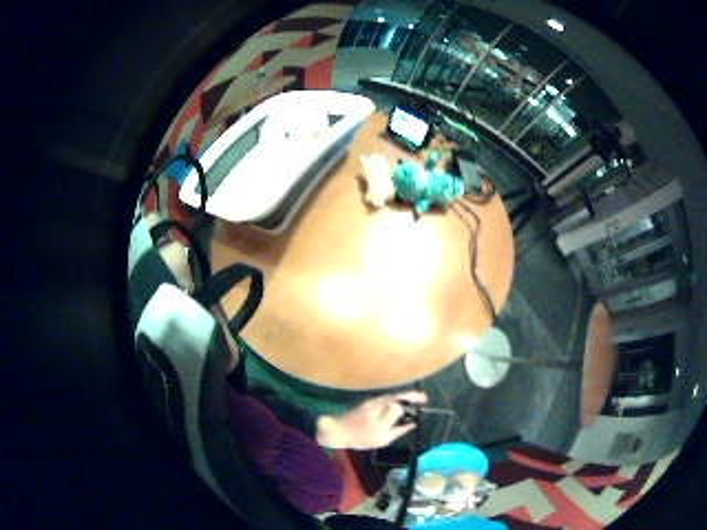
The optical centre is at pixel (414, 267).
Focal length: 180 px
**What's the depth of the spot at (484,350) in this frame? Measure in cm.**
134.0

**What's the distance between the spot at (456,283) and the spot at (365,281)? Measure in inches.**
6.5

